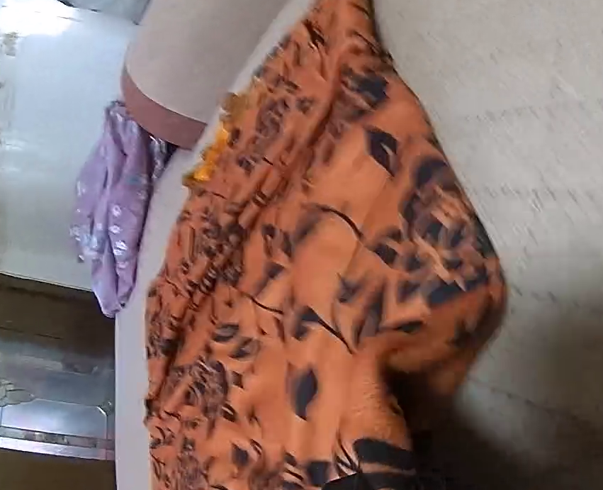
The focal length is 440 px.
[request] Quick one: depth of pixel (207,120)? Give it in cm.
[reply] 79.5 cm
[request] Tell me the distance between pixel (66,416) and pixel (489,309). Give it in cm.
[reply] 146.9 cm
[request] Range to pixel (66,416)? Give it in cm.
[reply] 121.8 cm
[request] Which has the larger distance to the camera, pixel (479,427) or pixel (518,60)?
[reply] pixel (518,60)
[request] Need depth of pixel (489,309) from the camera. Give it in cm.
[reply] 14.0 cm
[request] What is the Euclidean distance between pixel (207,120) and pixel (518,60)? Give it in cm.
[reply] 70.4 cm
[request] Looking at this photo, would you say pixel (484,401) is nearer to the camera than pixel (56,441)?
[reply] yes
